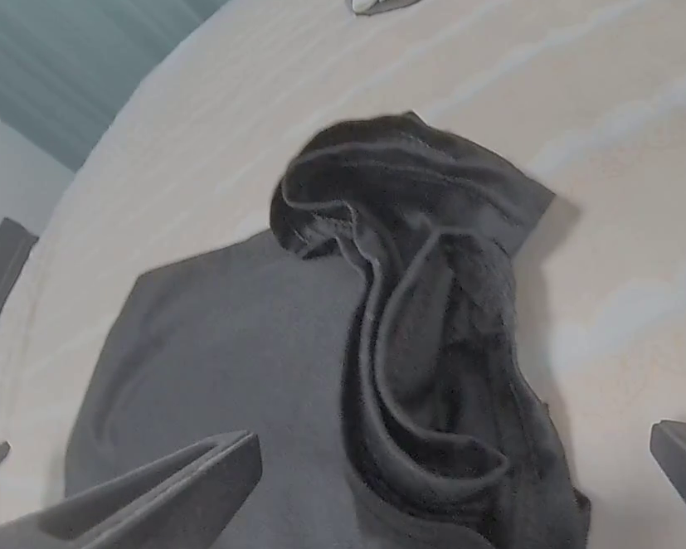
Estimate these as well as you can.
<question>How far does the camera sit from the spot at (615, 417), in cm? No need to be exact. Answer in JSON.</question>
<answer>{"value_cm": 10}</answer>
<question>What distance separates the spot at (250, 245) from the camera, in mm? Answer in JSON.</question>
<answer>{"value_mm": 246}</answer>
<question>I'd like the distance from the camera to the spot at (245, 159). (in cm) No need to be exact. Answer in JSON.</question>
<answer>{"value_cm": 36}</answer>
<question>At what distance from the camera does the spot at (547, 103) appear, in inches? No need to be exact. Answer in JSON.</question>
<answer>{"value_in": 7}</answer>
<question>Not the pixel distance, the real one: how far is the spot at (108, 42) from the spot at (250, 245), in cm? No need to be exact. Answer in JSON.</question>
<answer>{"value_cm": 206}</answer>
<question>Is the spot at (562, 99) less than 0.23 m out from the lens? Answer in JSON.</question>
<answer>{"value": true}</answer>
